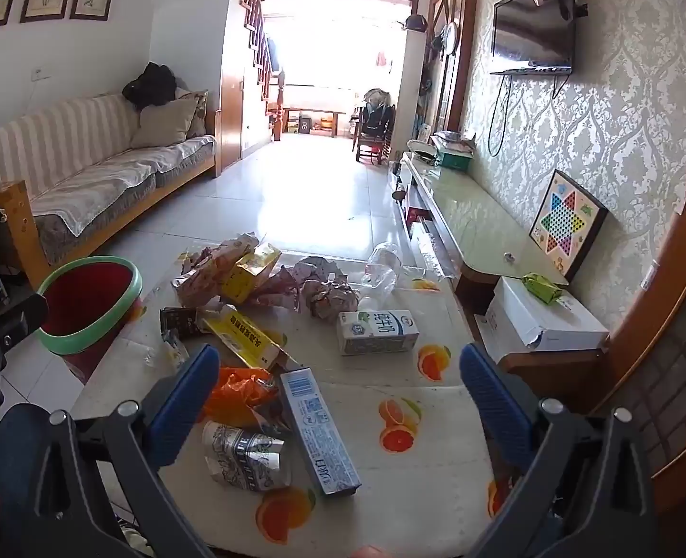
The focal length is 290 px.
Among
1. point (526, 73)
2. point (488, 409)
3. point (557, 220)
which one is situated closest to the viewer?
point (488, 409)

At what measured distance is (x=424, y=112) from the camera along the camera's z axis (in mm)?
2788

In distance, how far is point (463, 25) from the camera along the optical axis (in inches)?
55.09

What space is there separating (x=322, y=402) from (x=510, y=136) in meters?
1.485

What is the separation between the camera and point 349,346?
39.5 cm

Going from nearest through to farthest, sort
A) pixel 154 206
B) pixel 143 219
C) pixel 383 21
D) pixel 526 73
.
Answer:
pixel 526 73, pixel 143 219, pixel 154 206, pixel 383 21

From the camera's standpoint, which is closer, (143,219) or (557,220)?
(557,220)

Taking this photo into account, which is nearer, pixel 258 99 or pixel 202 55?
pixel 202 55

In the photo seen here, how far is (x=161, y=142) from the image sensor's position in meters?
1.642

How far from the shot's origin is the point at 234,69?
2051mm

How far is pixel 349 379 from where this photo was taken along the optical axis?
1.224 feet

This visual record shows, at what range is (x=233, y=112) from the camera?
2307 millimetres

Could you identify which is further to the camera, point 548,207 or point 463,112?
point 463,112

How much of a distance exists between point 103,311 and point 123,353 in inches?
9.99

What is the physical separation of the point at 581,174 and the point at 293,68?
13.470ft

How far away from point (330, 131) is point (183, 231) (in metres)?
3.786

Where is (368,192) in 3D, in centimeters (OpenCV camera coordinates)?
(21.5, -71.0, 233.1)

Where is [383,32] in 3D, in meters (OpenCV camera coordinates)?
(0.581, -3.367, 2.958)

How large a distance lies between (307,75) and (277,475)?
179.21 inches

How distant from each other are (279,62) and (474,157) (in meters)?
3.231

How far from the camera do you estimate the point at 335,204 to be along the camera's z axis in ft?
6.675

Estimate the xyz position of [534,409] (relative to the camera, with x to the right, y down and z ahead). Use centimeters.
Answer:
(5.7, 4.0, 6.8)

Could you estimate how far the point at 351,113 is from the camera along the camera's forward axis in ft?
14.026
